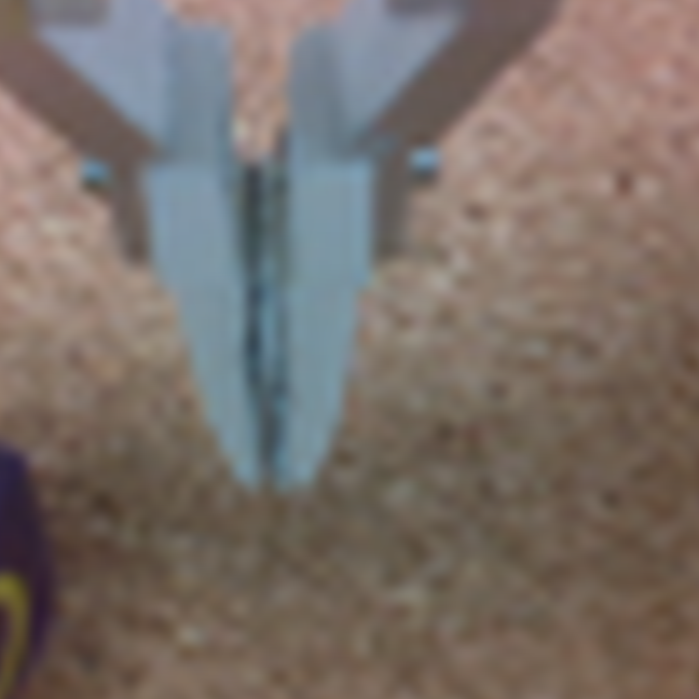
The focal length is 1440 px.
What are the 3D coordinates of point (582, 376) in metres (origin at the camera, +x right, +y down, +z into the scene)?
(0.034, 0.004, 0.214)

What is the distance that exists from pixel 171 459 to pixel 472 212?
6.7 cm

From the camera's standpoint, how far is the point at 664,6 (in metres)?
0.270

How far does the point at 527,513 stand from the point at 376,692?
0.113 ft

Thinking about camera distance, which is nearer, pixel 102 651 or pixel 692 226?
pixel 102 651

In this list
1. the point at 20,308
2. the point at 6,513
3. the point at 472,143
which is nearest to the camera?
the point at 6,513

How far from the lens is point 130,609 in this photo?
18.8 cm

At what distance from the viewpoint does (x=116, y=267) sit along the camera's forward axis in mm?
226

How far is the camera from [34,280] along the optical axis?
0.224m

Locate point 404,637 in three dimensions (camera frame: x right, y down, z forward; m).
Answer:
(0.007, 0.038, 0.187)

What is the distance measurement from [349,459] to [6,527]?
0.058 meters

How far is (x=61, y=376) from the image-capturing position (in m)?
0.212

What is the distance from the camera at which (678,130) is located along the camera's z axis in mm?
248

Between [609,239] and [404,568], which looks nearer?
[404,568]

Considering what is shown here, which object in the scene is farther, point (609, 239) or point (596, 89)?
point (596, 89)

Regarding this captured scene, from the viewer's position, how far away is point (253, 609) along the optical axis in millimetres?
189

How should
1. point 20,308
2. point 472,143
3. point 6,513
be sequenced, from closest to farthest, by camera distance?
1. point 6,513
2. point 20,308
3. point 472,143

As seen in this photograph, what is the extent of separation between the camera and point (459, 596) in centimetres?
19.1

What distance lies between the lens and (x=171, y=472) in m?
0.202

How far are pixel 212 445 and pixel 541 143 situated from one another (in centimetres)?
8.2

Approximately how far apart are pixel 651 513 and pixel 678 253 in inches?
1.97

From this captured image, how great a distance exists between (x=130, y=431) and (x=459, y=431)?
4.7 cm

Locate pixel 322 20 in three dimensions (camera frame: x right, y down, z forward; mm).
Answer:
(-5, -59, 262)
